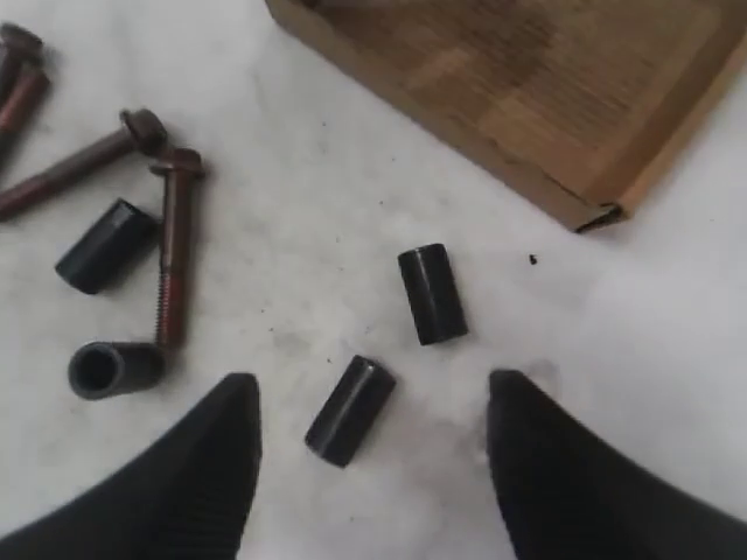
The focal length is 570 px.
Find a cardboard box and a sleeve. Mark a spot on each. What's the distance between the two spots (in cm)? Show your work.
Cardboard box: at (490, 117), depth ≈ 22.8 cm
Sleeve: at (351, 411), depth ≈ 19.7 cm
Offset across the image ≈ 12.1 cm
Depth offset = 22.8 − 19.7 = 3.1 cm
Distance = √(offset across the image² + depth offset²) = √(12.1² + 3.1²) = 12.5 cm
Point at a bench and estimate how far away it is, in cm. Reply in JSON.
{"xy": [293, 175], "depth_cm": 22.7}
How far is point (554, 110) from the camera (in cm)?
22.9
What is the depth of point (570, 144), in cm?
22.6
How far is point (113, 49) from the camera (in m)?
0.24
